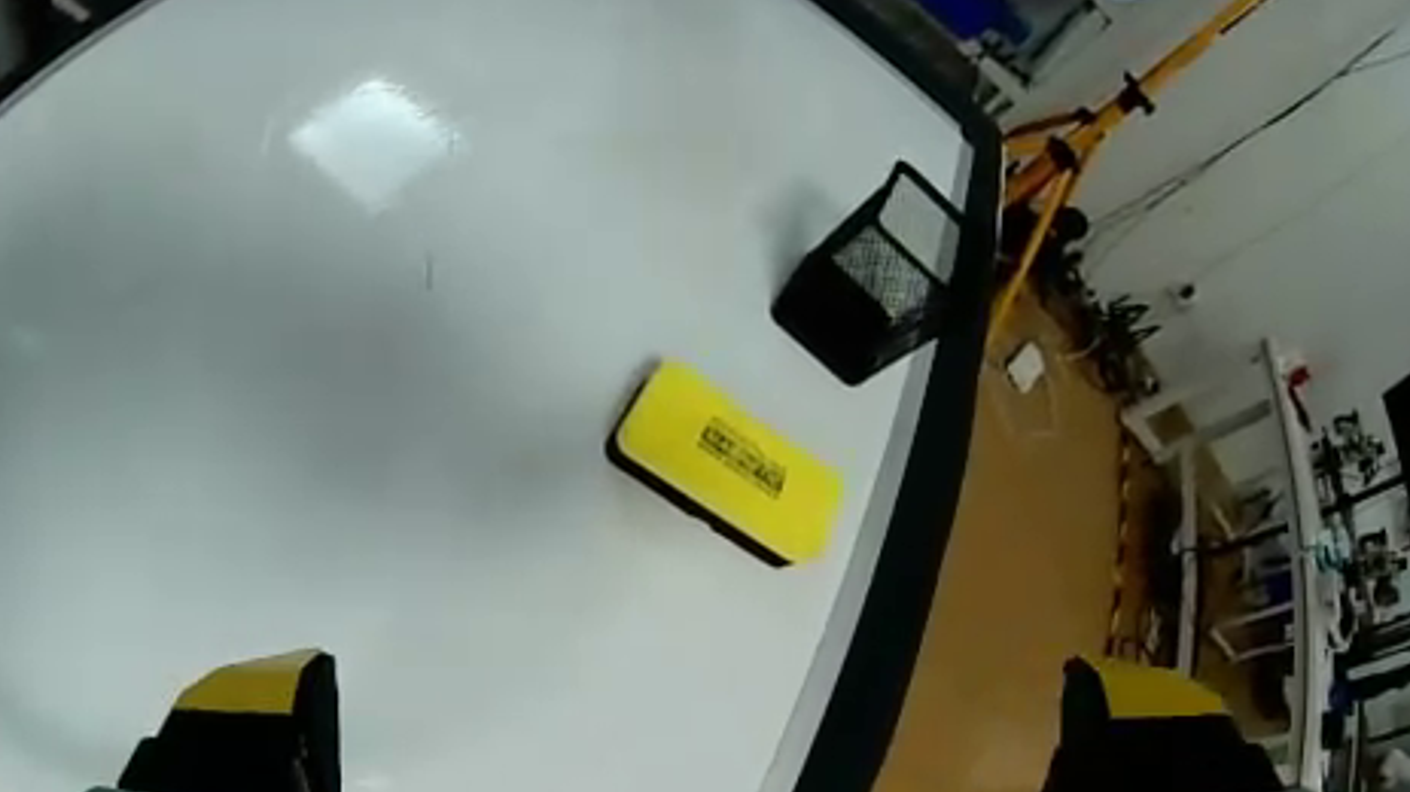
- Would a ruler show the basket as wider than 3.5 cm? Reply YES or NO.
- YES
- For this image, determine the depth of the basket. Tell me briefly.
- Somewhere near 33.0 cm.
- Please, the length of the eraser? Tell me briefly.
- 11.2 cm or so.
